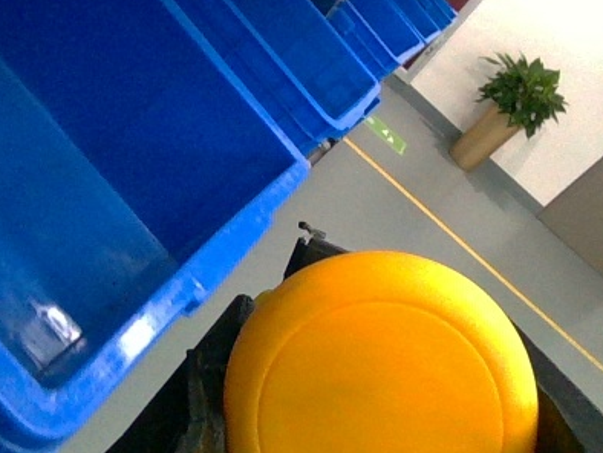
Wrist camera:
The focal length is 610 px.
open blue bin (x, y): [49, 190]
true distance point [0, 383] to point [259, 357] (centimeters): 17.3
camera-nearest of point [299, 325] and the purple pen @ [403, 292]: No purple pen in this image.
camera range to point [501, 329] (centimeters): 7.3
